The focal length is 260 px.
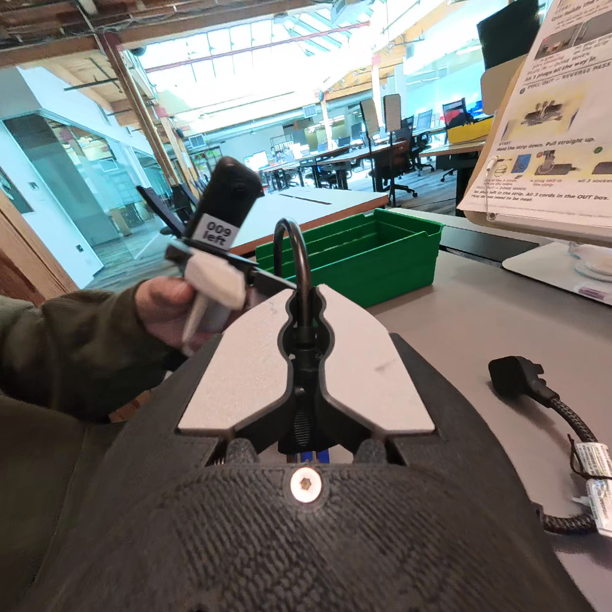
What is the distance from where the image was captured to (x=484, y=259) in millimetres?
475

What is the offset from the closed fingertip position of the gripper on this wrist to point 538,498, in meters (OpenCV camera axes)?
(0.163, 0.144, 0.036)

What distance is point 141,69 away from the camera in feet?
14.54

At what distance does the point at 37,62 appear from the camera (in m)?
3.54

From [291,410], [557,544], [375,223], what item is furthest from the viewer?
[375,223]

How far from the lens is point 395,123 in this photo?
2.78 meters

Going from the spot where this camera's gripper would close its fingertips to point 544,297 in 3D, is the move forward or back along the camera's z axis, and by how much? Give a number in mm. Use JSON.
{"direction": "forward", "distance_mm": 206}

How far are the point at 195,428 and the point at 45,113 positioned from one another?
6.23 m

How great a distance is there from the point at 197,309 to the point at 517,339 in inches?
13.72

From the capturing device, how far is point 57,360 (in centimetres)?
27.8

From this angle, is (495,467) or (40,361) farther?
(40,361)

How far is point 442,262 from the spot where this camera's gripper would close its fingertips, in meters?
0.45

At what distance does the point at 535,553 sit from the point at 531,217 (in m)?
0.39

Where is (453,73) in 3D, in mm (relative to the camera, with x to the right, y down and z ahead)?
(2802, -4436, 4891)

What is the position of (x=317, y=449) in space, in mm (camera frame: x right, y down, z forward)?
(5, 65, 116)

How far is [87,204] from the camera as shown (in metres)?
4.53

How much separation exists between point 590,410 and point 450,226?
52.8 cm

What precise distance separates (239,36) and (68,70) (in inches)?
114.96

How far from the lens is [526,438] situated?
0.21m

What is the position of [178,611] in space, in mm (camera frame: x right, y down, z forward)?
(-18, 44, 37)

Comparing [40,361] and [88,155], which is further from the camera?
[88,155]

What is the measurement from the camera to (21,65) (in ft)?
11.27

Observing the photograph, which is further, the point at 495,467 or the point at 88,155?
the point at 88,155

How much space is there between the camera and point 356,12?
13.619 ft

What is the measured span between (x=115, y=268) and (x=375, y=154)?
15.291ft

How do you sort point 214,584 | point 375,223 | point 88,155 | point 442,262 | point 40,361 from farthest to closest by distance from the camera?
point 88,155
point 375,223
point 442,262
point 40,361
point 214,584

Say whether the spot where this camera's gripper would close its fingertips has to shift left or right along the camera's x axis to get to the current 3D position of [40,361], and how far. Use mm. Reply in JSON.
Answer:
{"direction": "left", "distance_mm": 285}
